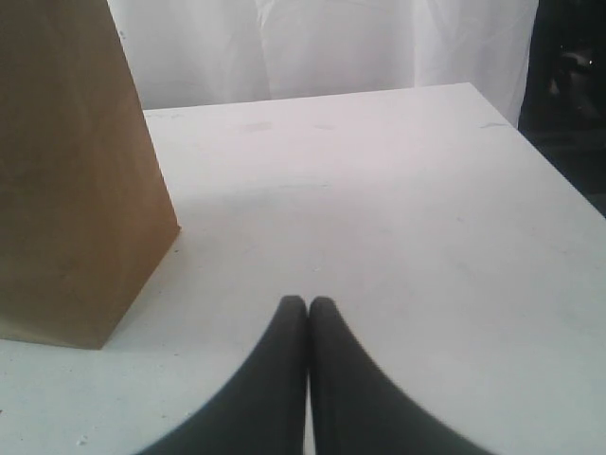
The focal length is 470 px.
The point at (181, 403) lies at roughly 29.0 cm from the camera.
The estimated depth of the point at (47, 438) from the camera is 27.8 cm.
The camera's distance to the point at (432, 290) comes out to 35.2 cm.
